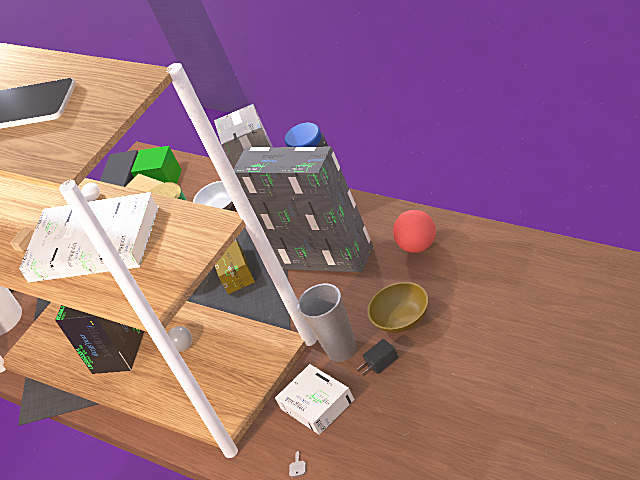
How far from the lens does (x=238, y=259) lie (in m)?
2.093

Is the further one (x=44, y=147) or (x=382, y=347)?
(x=382, y=347)

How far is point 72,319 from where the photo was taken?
1.967 meters

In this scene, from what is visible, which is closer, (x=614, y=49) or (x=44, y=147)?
(x=44, y=147)

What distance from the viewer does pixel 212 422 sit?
5.930ft

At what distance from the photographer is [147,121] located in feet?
12.761

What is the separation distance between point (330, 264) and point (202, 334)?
0.753 feet

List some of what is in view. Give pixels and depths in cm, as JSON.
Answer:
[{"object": "box", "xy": [305, 208], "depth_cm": 197.4}, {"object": "block", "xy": [157, 164], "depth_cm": 232.6}]

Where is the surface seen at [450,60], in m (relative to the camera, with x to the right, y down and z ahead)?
(0.363, -0.499, 3.616)

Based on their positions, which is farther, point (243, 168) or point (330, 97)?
point (330, 97)

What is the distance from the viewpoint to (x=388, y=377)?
6.150ft

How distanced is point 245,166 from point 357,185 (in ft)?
4.629

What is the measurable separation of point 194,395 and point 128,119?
40.8 cm

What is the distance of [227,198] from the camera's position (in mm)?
2284

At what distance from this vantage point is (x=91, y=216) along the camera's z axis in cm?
154.8

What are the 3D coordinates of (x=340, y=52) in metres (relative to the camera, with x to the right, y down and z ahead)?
(0.060, -0.551, 3.818)

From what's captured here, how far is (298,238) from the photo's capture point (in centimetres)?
203.4

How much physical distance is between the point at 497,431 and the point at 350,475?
20.9cm
